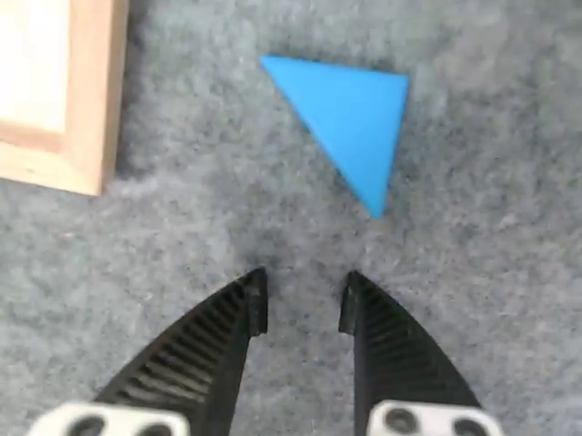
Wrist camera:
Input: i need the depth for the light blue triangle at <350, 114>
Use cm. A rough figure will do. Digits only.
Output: 9
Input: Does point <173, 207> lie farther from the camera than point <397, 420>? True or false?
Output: True
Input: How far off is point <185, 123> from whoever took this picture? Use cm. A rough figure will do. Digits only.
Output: 10
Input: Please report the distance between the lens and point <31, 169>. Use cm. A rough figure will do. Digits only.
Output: 10
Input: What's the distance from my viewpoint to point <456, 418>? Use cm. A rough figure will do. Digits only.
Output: 7
